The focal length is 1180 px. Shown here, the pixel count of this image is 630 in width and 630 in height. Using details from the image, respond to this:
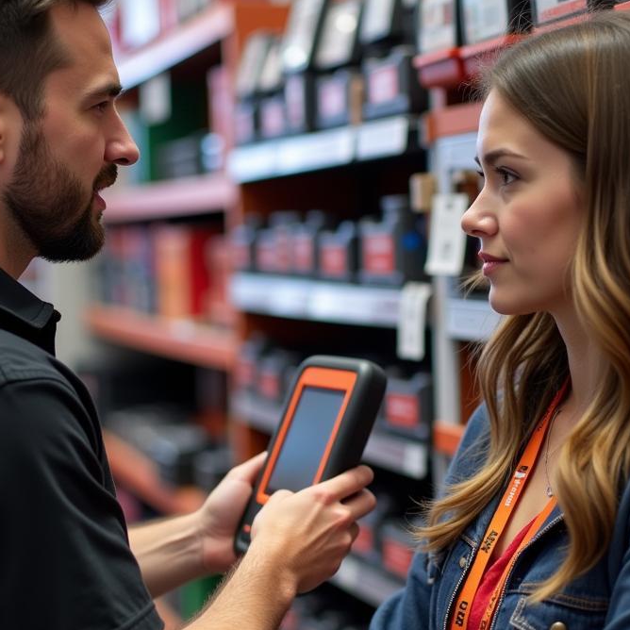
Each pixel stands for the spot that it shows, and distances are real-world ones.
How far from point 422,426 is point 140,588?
118 cm

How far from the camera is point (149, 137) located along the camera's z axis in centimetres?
488

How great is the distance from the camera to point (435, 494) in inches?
90.3

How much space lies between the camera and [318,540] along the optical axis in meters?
1.60

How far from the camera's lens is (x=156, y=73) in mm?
4462

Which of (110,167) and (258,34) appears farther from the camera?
(258,34)

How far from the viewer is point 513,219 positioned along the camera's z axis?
1337 millimetres

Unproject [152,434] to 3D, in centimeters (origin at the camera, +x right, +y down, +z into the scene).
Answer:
(-64, 47, 460)

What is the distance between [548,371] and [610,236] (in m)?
0.30

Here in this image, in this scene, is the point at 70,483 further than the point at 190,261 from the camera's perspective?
No

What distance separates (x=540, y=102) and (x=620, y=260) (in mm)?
195

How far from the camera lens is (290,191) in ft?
11.3

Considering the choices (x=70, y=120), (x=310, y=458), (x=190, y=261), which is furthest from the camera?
(x=190, y=261)

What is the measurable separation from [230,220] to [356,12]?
3.41ft

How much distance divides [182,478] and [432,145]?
2291mm

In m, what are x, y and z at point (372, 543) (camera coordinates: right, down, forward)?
(0.13, 0.51, 2.61)

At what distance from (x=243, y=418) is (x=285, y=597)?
6.31ft

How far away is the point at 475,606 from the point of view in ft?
4.51

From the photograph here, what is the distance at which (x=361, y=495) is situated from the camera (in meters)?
1.71

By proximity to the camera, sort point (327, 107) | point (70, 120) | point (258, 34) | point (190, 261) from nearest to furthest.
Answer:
point (70, 120)
point (327, 107)
point (258, 34)
point (190, 261)

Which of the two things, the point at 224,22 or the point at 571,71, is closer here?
the point at 571,71

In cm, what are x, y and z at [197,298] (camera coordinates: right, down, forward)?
(-42, -6, 424)

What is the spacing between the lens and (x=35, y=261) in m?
7.19
